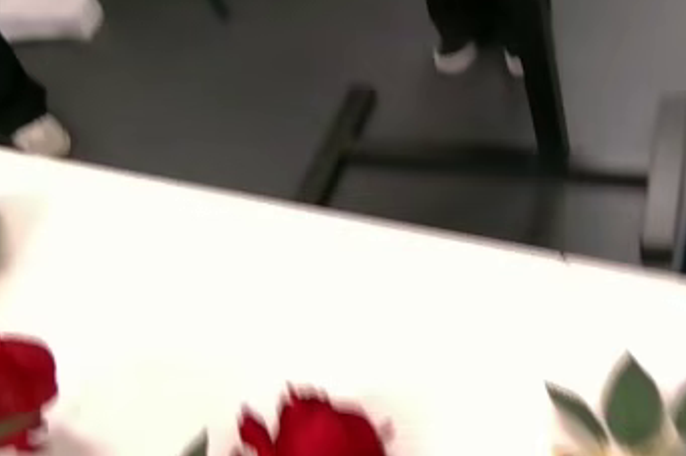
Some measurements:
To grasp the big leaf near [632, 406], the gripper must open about 38 millimeters.
